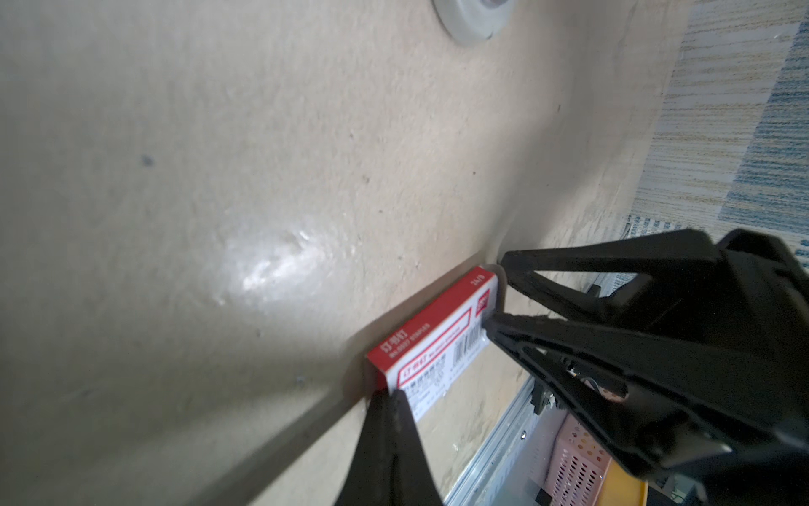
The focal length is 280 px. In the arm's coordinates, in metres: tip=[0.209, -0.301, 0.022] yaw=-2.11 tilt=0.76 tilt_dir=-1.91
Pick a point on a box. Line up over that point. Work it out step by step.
Box: pixel (428, 352)
Spot straight below the gripper: (365, 389)
Error right in the image ≈ 0.019 m
Error up in the image ≈ 0.011 m
Image right, in the arm's axes = (cos(yaw), sin(yaw)) = (cos(-2.11), sin(-2.11)) = (-0.513, -0.858)
Image up, in the arm's axes = (-sin(yaw), cos(yaw)) = (0.858, -0.513)
Move = error right × image right + error up × image up = 0.019 × (-0.513, -0.858) + 0.011 × (0.858, -0.513) = (0.000, -0.022) m
New position = tip + move = (0.209, -0.301) + (0.000, -0.022) = (0.209, -0.323) m
Distance to move = √(0.000² + (-0.022)²) = 0.022 m
Lined up before moving (within 0.02 m)? 0.022 ≥ 0.02, so no
